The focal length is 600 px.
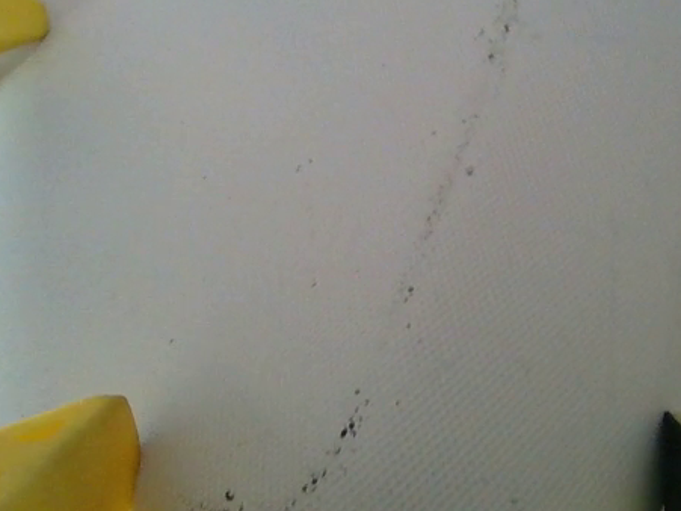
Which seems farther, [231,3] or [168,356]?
[231,3]

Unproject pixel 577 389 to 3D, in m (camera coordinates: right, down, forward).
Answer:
(0.037, 0.021, 0.090)

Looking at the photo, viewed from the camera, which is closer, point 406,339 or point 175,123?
point 406,339

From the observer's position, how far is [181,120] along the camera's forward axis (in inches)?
6.48

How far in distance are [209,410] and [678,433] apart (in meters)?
0.074

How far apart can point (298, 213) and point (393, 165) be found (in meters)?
0.022

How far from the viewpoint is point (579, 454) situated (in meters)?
0.087

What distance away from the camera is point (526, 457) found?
0.088 m

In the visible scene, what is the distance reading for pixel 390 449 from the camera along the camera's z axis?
0.092 meters

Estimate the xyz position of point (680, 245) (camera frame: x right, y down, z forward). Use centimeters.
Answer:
(5.8, -0.2, 9.7)

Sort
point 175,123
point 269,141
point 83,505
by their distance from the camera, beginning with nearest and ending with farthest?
1. point 83,505
2. point 269,141
3. point 175,123

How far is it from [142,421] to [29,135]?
14.2 centimetres

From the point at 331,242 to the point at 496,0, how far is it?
6.9cm

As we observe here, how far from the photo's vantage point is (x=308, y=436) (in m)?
0.097

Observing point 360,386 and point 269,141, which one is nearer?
point 360,386

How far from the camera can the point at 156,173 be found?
0.516 ft

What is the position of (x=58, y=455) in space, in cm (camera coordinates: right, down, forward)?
(-3.5, 2.5, 7.8)

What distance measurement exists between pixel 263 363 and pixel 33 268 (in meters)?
0.089

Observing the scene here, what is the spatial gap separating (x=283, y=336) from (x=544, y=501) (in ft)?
0.166

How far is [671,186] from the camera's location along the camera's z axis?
10.0 centimetres

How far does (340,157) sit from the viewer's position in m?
0.127

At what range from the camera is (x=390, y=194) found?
11.5 centimetres

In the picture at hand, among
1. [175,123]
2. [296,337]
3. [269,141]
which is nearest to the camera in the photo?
[296,337]
